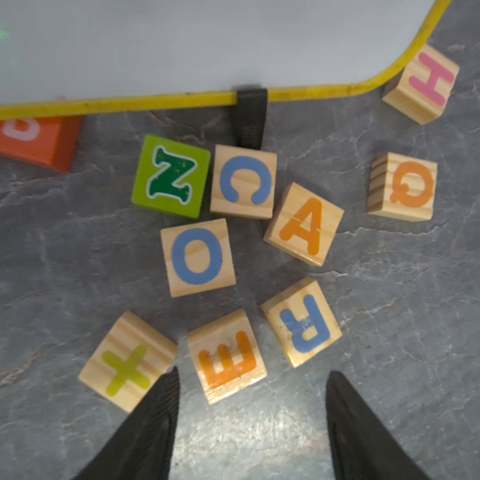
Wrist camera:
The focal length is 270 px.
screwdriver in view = NO
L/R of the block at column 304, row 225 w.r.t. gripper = right
